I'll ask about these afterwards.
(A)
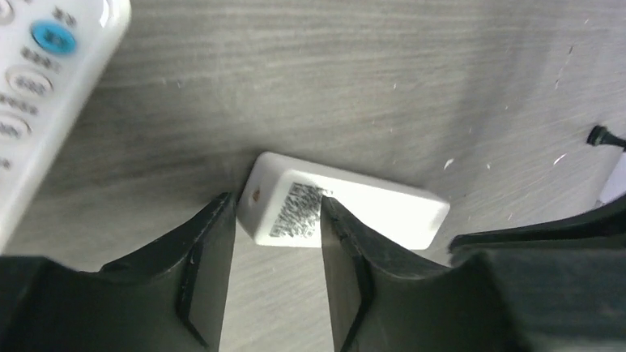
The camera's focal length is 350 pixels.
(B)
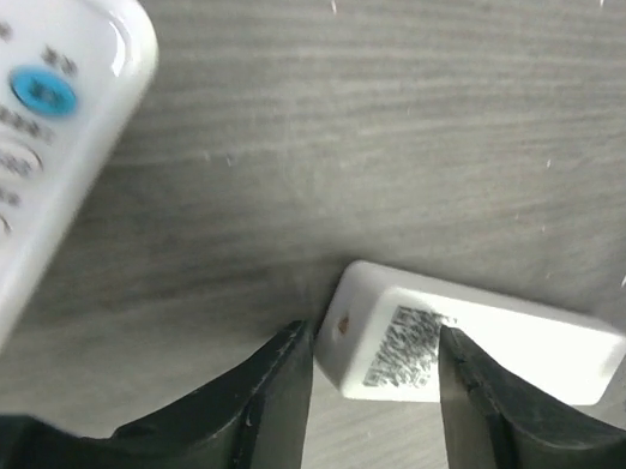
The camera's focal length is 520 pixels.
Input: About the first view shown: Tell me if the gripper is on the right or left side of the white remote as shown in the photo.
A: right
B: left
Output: A
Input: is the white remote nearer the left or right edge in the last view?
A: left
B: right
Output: A
